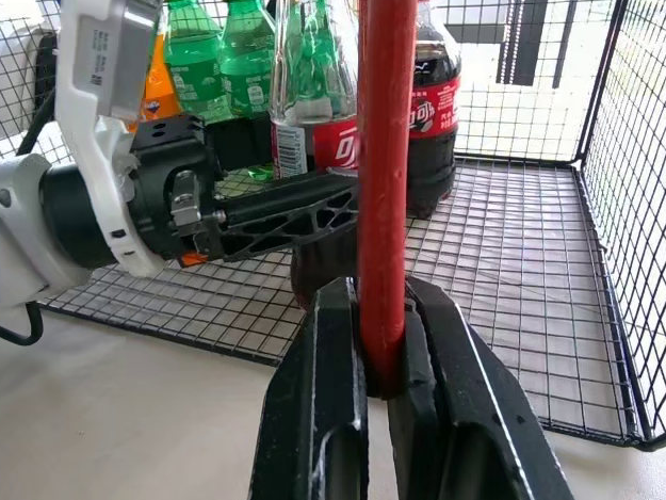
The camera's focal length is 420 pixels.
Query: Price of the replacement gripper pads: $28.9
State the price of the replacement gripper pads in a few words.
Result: $28.9
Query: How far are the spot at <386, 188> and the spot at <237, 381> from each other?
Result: Just about 0.170 m.
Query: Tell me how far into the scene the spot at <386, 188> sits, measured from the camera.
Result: It's 0.062 m away.
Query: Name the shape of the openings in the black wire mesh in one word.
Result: Square
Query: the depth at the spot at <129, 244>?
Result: 0.159 m, roughly.
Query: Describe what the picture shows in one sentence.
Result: A black gripper holds a red rod in the foreground while a white and black robot arm reaches toward soda bottles in a black wire mesh basket.
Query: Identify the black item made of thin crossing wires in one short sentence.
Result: It is a wire mesh basket or rack.
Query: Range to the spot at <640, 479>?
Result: Estimated at 0.154 m.
